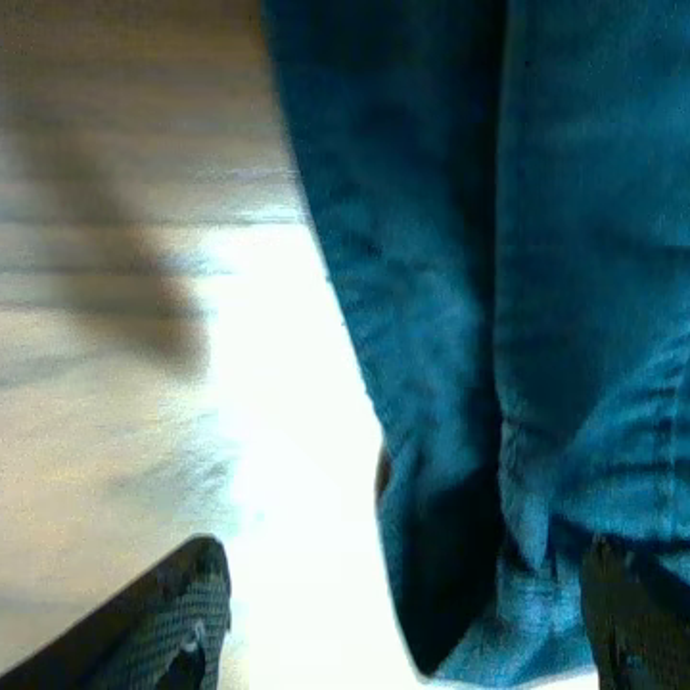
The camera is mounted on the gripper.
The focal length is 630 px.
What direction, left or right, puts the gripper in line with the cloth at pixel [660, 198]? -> right
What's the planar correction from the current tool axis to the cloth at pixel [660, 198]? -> right: 0.046 m, up: 0.047 m
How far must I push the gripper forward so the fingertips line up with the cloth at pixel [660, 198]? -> 0.040 m
